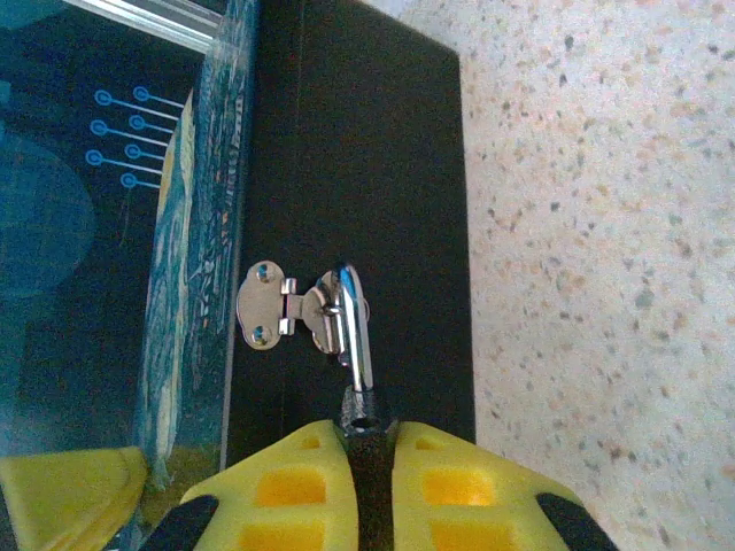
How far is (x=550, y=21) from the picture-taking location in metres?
0.147

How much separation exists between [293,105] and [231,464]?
3.77 inches

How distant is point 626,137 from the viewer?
0.120 metres

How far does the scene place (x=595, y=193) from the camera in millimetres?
126

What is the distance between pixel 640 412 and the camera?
0.108m

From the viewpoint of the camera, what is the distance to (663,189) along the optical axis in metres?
0.111

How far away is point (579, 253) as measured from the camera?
5.03 inches

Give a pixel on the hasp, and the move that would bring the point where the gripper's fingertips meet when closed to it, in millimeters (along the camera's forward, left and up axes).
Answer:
(267,305), offset (17, 26, 28)

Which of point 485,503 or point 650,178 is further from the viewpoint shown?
point 650,178

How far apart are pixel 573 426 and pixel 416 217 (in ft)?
0.253

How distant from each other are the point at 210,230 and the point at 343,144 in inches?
1.92

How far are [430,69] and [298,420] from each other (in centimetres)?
13.4

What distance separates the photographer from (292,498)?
0.237 ft

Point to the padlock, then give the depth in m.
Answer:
(358, 346), 0.092 m

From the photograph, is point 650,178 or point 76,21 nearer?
point 650,178

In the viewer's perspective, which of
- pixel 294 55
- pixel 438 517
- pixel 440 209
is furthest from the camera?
pixel 440 209

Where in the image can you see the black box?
[357, 137]

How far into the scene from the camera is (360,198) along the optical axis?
0.134m

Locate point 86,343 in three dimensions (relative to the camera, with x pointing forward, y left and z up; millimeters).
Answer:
(523, 331, -75)

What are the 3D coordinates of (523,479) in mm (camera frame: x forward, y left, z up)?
(67, -23, -30)
